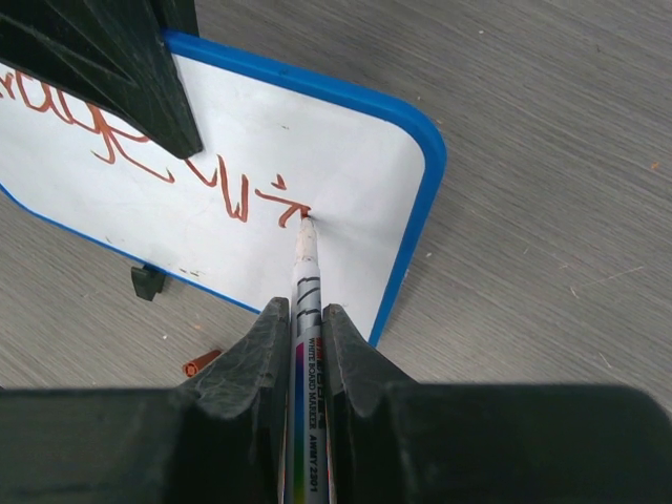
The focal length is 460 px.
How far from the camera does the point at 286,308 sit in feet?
0.453

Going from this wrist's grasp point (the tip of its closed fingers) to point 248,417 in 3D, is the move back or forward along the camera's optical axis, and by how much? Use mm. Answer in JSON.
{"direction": "back", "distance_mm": 92}

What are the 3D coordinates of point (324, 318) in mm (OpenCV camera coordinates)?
(-3, 19, 131)

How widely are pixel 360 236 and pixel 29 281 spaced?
33.0 centimetres

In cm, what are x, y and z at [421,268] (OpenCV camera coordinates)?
(5.9, 1.1, 31.7)

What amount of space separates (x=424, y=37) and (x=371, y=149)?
21.3 cm

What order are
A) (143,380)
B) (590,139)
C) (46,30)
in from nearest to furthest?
1. (46,30)
2. (590,139)
3. (143,380)

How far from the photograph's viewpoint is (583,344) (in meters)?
0.301

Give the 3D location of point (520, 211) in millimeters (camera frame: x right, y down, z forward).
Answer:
(121, -27, 306)

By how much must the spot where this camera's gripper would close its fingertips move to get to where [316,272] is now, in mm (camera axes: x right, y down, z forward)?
(3, -13, 8)

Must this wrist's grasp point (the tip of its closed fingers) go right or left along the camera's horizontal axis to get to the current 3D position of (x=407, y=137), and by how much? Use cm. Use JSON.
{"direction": "right", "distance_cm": 3.0}

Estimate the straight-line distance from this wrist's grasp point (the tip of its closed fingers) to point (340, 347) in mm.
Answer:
48

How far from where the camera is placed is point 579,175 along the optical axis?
30.0 centimetres

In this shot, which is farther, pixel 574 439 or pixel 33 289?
pixel 33 289

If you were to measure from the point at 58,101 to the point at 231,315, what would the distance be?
192 mm

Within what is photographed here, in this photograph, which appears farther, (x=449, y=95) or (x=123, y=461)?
(x=449, y=95)

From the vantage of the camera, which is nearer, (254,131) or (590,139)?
(254,131)

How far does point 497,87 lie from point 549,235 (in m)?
0.104

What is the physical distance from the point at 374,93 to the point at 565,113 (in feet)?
0.739

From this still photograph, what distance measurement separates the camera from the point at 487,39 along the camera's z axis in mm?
308

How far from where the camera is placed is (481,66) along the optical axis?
309 mm

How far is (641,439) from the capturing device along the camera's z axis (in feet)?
0.107

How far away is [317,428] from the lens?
0.108m

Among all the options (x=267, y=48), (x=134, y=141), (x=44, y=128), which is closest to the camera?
(x=134, y=141)

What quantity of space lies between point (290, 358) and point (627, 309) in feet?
0.857

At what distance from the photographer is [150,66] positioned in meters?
0.137

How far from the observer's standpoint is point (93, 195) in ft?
0.863
